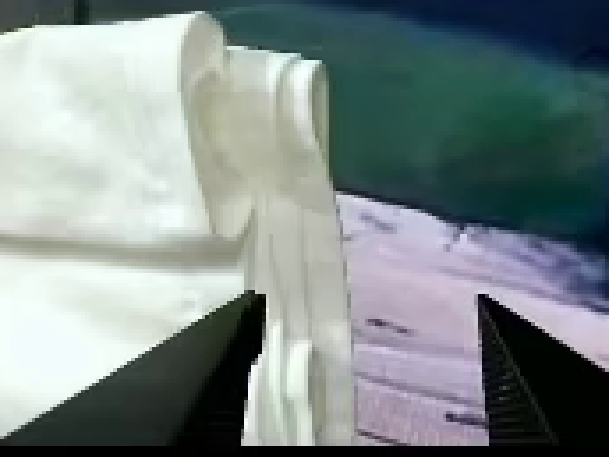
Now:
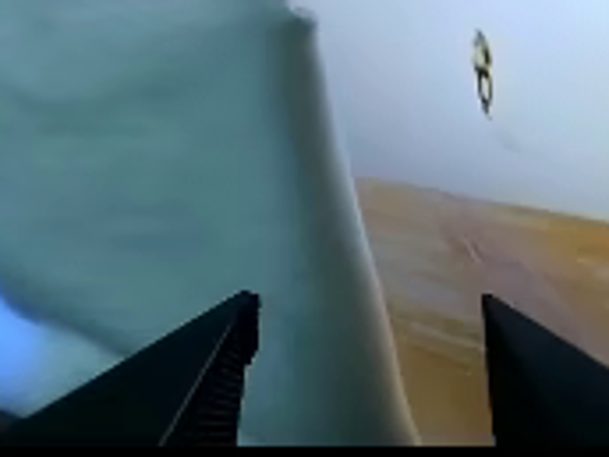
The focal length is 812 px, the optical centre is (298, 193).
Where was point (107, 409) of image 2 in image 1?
on the gripper
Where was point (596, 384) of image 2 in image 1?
on the gripper
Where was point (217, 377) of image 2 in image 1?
on the gripper
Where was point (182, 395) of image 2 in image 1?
on the gripper
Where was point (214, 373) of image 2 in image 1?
on the gripper
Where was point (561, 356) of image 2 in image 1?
on the gripper
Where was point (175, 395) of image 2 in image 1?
on the gripper
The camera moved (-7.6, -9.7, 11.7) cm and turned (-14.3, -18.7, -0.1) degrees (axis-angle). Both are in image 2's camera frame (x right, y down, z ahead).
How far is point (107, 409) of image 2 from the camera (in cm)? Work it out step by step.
Match in image 1: it moves with the camera, so can't triangulate
Depth ≈ 11.2 cm
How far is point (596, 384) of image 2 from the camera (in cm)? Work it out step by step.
Match in image 1: it moves with the camera, so can't triangulate
Depth ≈ 12.1 cm
